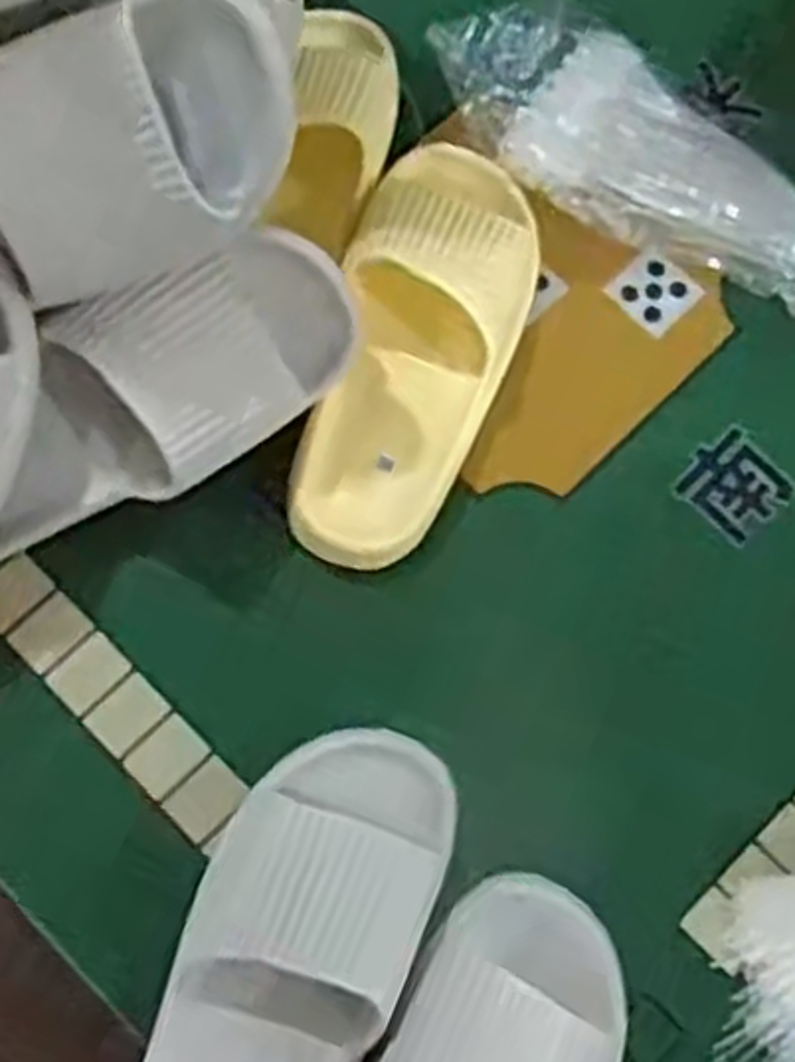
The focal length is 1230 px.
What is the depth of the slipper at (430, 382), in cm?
68.1
